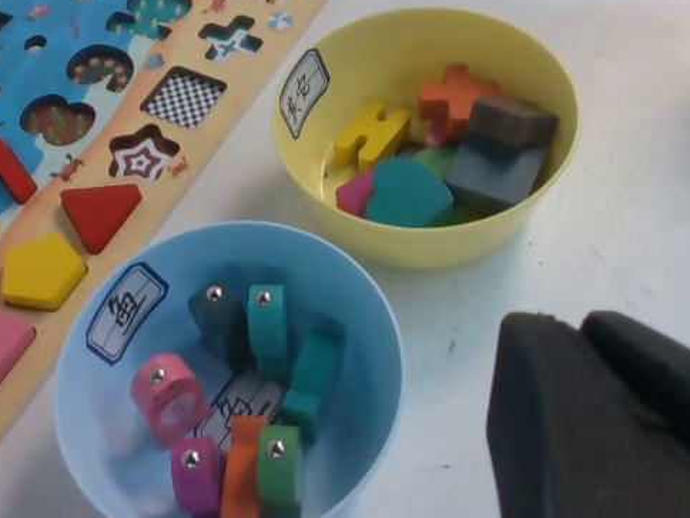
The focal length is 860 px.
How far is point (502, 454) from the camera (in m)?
0.111
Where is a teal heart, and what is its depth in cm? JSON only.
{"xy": [409, 197], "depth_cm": 34.1}
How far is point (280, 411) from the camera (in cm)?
29.9
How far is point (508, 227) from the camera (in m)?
0.317
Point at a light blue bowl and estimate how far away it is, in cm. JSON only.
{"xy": [116, 458], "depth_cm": 29.9}
